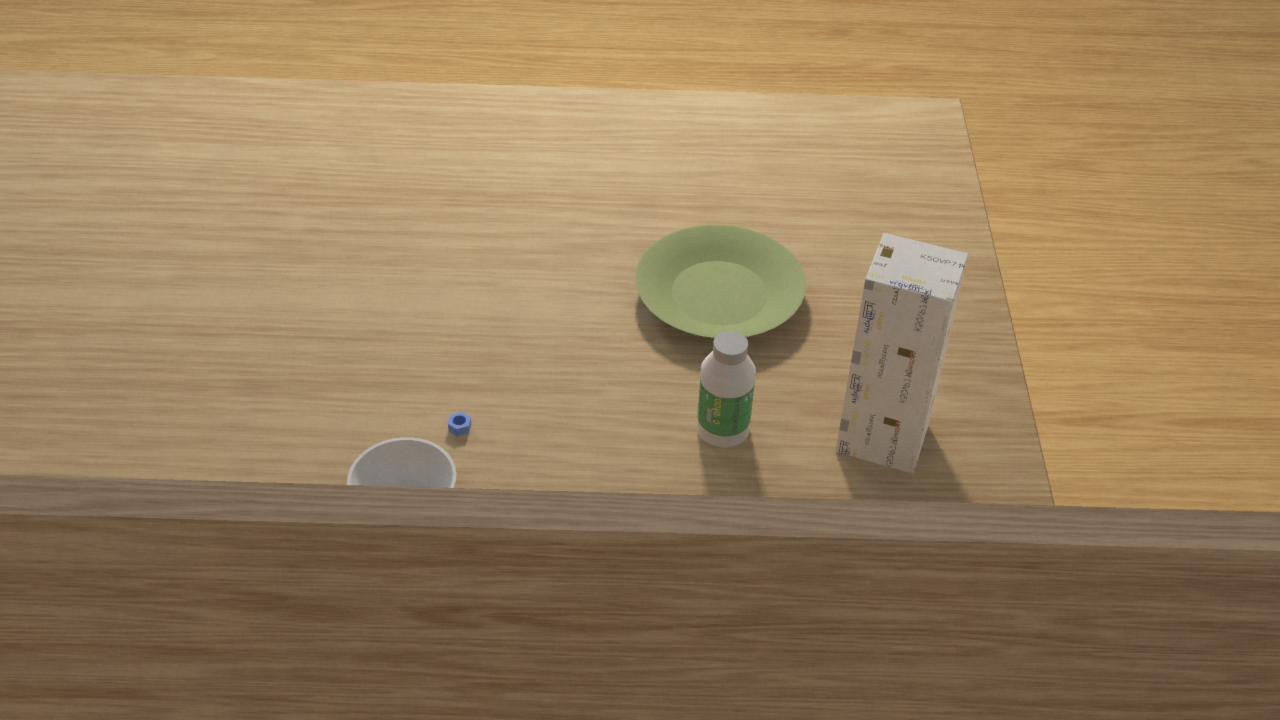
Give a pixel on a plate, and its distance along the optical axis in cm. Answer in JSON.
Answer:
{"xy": [720, 280], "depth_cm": 150.9}

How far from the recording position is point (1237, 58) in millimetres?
2963

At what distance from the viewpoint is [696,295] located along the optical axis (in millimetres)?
1493

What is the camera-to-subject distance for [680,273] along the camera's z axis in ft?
4.97

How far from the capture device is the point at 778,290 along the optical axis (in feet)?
4.90

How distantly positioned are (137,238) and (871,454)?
0.79 meters

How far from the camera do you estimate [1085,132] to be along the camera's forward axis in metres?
2.77

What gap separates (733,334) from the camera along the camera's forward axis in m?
1.30

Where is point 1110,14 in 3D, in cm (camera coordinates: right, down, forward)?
(97.3, -71.5, 307.0)

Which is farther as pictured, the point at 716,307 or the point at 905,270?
the point at 716,307

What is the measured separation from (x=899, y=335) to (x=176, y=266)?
74.6 cm

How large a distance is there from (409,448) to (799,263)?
0.45m

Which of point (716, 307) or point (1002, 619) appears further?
point (716, 307)

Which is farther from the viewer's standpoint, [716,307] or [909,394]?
[716,307]

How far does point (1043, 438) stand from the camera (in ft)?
7.28

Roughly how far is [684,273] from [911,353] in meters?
0.34

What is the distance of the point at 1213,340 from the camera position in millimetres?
2379

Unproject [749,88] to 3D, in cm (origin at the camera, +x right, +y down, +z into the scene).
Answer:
(21.0, -52.1, 285.0)

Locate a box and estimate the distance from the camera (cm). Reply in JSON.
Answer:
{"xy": [899, 350], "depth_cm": 124.2}
